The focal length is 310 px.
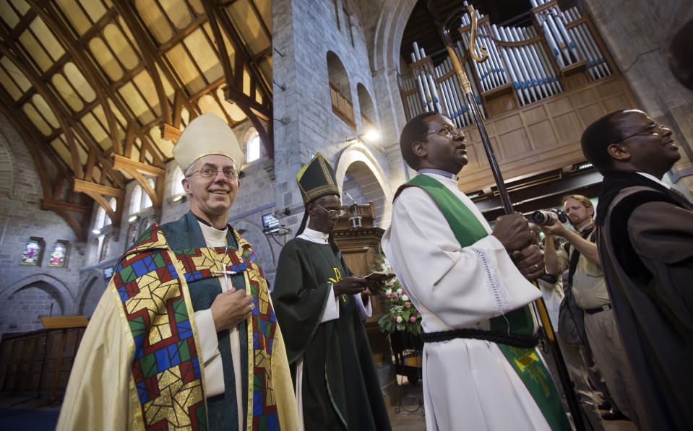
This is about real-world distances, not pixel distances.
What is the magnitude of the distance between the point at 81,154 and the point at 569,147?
54.8 feet

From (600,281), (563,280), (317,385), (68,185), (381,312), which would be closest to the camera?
(317,385)

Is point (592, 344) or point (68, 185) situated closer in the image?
point (592, 344)

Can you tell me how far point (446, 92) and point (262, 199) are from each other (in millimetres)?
5806

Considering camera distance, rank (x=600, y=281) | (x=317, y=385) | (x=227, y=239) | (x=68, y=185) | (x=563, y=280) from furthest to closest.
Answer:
(x=68, y=185) > (x=563, y=280) > (x=600, y=281) > (x=317, y=385) > (x=227, y=239)

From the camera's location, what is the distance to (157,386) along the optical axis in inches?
33.5

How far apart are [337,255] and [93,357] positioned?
5.02 feet

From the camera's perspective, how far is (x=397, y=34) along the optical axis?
8875 millimetres

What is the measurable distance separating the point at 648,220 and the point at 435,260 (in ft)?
2.18

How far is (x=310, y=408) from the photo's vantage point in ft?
5.13

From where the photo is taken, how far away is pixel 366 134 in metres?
6.74

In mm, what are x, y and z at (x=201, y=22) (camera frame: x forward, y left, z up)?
(8172, 3860, 5173)

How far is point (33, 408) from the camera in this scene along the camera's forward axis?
534 centimetres

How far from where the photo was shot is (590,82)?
6266mm

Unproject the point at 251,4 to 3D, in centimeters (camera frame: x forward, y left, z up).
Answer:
(745, 232, 513)

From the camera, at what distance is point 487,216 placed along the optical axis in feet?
22.9

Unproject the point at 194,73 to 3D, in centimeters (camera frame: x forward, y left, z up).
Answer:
(945, 471, 439)

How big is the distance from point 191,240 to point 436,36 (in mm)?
12754

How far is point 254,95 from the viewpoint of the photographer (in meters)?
8.54

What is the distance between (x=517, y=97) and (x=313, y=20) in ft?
15.3

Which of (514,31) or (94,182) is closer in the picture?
(514,31)

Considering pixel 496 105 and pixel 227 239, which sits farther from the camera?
pixel 496 105

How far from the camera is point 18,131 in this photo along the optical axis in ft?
40.1
